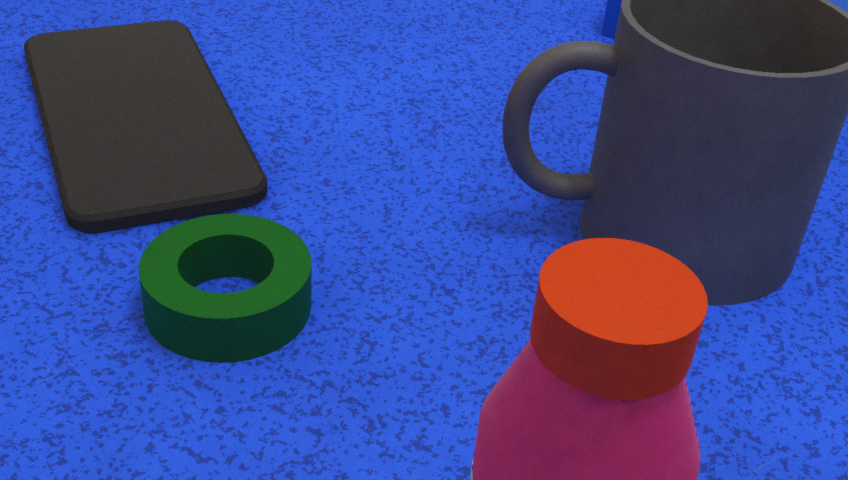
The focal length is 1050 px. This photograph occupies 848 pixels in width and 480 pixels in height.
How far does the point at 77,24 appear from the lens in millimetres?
531

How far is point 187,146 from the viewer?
0.431m

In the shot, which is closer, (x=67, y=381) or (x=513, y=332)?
(x=67, y=381)

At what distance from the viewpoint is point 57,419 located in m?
0.319

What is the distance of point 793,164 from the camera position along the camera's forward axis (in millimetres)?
352

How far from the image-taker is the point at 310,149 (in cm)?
45.1

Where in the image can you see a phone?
[138,127]

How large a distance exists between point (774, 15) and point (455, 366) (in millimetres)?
181

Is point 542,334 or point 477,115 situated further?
point 477,115

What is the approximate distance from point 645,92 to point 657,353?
0.626 ft

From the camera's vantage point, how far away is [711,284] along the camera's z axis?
37.9 centimetres

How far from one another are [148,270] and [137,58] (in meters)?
0.174

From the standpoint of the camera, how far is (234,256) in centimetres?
37.3

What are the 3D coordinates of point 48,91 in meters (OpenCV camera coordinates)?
(-0.164, -0.065, 0.459)

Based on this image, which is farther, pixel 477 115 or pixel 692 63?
pixel 477 115

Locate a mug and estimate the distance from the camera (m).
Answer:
(702, 133), 0.345 m

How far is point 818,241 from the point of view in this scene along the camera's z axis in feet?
1.384

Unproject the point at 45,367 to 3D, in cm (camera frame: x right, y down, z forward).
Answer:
(-12.1, 4.1, 33.6)

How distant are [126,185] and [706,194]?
216 millimetres
